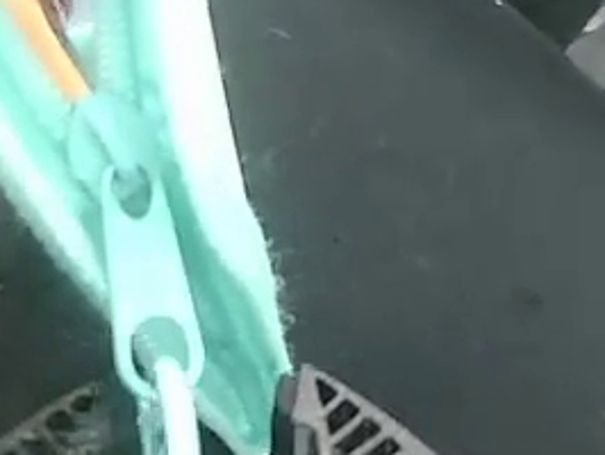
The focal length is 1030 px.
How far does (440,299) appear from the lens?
0.36 meters

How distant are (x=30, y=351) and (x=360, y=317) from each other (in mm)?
112

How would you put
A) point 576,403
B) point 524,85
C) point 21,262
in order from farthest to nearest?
point 524,85
point 576,403
point 21,262

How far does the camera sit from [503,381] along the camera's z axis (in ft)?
1.14

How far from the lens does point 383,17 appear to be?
45.6 cm

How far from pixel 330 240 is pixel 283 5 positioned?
0.12 metres

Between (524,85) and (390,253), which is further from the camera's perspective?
(524,85)

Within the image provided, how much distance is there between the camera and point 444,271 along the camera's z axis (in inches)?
14.51

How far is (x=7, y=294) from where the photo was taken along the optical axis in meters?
0.28

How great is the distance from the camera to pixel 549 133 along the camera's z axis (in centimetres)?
45.5

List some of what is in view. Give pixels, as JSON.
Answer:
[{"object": "slider", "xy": [123, 203]}]

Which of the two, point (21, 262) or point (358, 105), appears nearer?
point (21, 262)

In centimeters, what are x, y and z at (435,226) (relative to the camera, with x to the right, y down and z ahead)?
(4.9, 0.0, 38.3)

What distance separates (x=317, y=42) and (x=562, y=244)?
0.13 meters

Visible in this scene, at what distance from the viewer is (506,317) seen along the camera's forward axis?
0.37 m

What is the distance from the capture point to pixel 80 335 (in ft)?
0.93

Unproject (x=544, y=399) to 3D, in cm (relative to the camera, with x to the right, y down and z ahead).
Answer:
(8.1, 5.8, 35.1)

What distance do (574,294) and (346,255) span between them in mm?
97
